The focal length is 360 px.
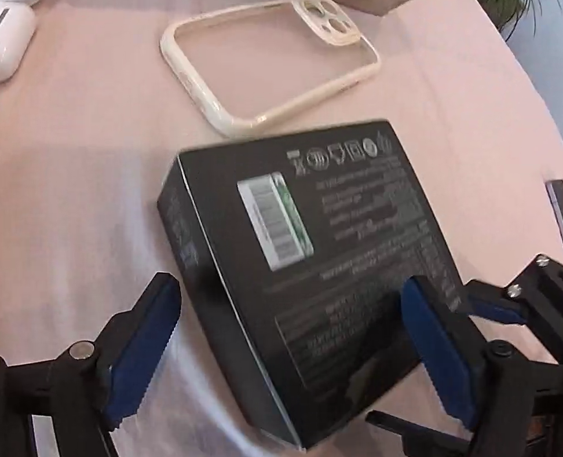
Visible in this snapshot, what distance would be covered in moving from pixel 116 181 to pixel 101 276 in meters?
0.038

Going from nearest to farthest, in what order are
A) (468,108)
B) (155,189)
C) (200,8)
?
(155,189) < (200,8) < (468,108)

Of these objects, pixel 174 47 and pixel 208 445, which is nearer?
pixel 208 445

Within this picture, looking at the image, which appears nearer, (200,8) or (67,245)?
(67,245)

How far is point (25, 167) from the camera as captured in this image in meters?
0.110

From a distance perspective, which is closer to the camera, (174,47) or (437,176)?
(174,47)

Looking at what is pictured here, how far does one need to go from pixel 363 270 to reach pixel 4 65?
0.525 ft

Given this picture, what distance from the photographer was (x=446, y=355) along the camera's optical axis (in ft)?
0.261

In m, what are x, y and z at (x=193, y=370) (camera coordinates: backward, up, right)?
(-0.123, -0.054, -0.033)

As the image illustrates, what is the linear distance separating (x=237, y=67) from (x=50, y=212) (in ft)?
0.396

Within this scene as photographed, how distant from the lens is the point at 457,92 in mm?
304

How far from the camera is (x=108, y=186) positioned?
0.127 m

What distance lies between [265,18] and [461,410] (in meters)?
0.223

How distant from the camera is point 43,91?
0.117 m

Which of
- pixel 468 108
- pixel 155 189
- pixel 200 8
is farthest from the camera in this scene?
pixel 468 108

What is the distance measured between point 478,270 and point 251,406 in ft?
0.640

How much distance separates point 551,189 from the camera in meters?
0.337

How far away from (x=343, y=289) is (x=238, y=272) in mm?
37

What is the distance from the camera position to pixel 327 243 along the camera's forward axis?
4.63 inches

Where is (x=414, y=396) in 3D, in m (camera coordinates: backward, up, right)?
(-0.173, -0.097, 0.072)

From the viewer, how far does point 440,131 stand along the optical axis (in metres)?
0.262

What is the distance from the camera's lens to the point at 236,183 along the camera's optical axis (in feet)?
0.353

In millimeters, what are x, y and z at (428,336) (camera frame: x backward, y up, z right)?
(-93, -32, 42)
